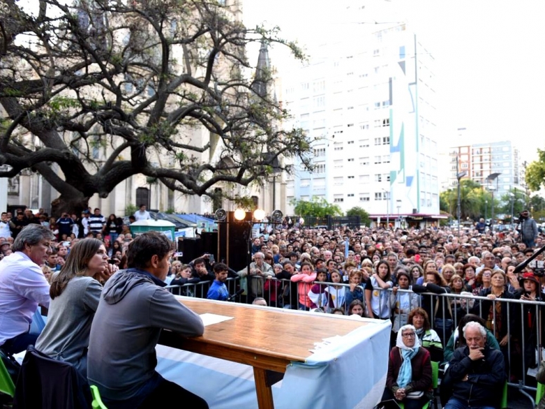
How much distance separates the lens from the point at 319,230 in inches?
940

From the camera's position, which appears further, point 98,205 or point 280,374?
point 98,205

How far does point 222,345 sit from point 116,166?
13.4 meters

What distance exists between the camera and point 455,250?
1464 centimetres

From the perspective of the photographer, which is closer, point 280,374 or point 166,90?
point 280,374

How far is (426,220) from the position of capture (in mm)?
70651

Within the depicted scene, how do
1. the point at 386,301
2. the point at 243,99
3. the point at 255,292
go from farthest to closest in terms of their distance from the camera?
the point at 243,99, the point at 255,292, the point at 386,301

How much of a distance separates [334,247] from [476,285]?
26.5 ft

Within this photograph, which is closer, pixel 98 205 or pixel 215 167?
pixel 215 167

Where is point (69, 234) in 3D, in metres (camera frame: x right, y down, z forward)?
(-6.18, 0.92, 13.80)

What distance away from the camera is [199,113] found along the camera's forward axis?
1517 centimetres

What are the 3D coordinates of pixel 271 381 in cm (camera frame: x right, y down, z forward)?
(-1, 107, 271)

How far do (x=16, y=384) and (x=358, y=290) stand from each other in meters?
4.93

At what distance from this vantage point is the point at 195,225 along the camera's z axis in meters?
24.9

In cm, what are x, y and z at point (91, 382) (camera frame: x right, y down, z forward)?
(-112, 111, 282)

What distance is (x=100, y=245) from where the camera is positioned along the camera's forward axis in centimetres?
343

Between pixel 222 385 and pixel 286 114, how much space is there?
1212 centimetres

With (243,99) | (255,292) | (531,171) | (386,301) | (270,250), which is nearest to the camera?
(386,301)

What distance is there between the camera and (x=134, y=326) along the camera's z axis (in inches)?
105

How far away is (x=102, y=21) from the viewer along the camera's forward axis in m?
13.2

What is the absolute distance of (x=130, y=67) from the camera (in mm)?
16842

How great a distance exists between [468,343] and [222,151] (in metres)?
10.6

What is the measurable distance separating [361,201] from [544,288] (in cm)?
6250
